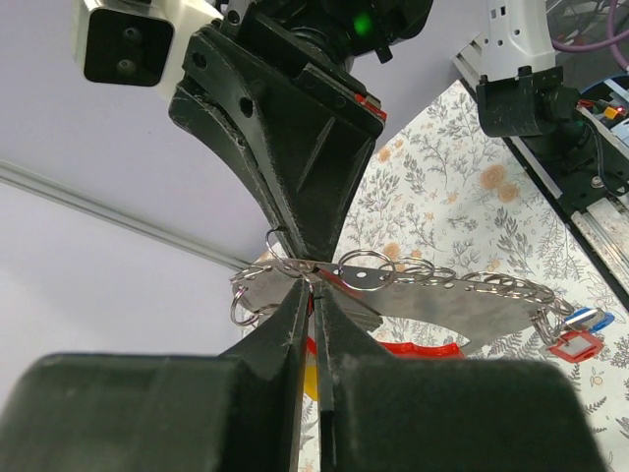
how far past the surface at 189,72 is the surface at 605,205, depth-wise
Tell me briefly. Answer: About 25.1 cm further away.
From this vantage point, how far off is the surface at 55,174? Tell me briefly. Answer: Roughly 80.9 cm from the viewpoint.
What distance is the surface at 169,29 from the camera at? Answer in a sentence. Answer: The depth is 19.2 cm.
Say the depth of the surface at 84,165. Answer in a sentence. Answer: The surface at 84,165 sits about 80.1 cm away.
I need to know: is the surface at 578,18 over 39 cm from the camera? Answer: Yes
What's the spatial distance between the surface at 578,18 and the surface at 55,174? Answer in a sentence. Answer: I'd say 99.3 cm.
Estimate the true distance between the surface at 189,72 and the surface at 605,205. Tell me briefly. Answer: roughly 46.6 cm
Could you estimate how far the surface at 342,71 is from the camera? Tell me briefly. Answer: Maybe 19.6 cm.
